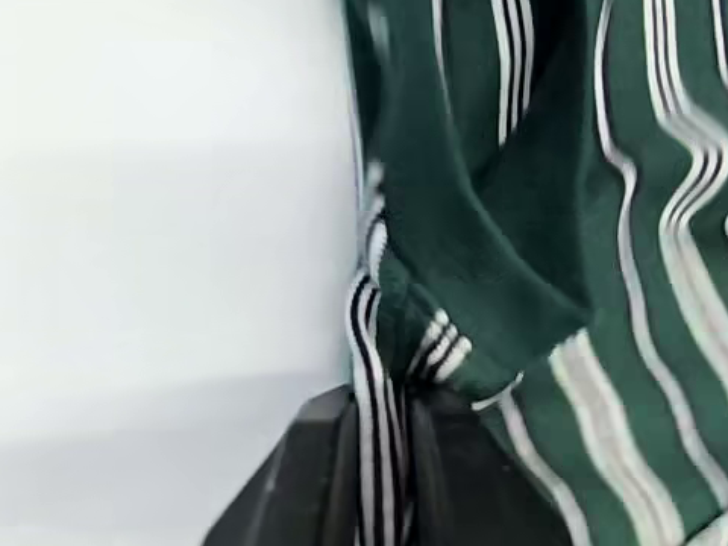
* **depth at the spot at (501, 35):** 4.5 in.
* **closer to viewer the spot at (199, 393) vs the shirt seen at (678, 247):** The spot at (199, 393).
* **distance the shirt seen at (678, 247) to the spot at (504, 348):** 2.7 in.
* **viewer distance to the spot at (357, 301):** 3.5 in.
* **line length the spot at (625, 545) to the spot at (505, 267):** 2.7 in.
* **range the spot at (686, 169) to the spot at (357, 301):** 3.9 in.
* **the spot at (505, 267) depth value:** 3.7 in.
